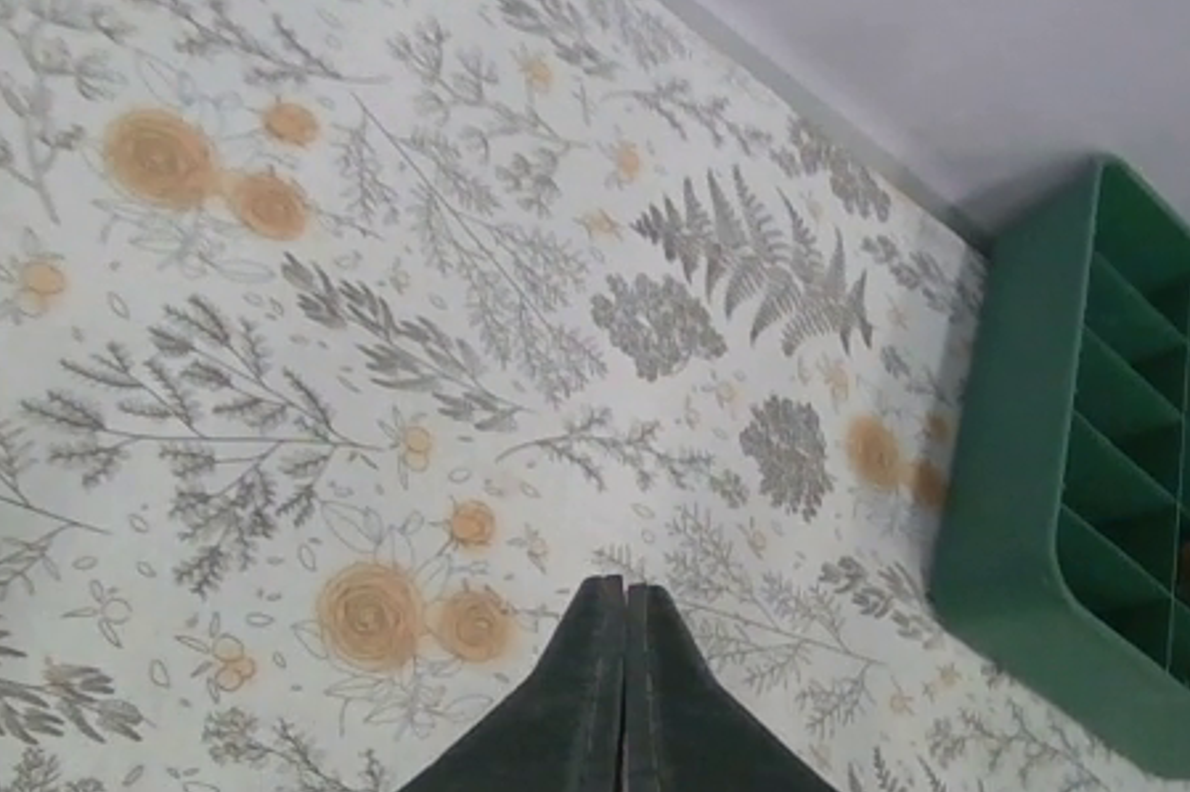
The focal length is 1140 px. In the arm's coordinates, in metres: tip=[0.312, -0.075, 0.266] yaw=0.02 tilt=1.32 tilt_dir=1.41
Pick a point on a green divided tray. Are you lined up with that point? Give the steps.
Green divided tray: pixel (1045, 560)
Spot straight below the gripper: (152, 788)
Error right in the picture ≈ 0.345 m
Error up in the picture ≈ 0.116 m
Picture right, in the arm's axes = (cos(yaw), sin(yaw)) = (cos(0.02), sin(0.02)) = (1.000, 0.020)
Picture up, in the arm's axes = (-sin(yaw), cos(yaw)) = (-0.020, 1.000)
Move = error right × picture right + error up × picture up = 0.345 × (1.000, 0.020) + 0.116 × (-0.020, 1.000) = (0.343, 0.123) m
New position = tip + move = (0.312, -0.075) + (0.343, 0.123) = (0.655, 0.048) m
Distance to move = √(0.343² + 0.123²) = 0.364 m
Lined up (within 0.02 m)? 0.364 ≥ 0.02, so no
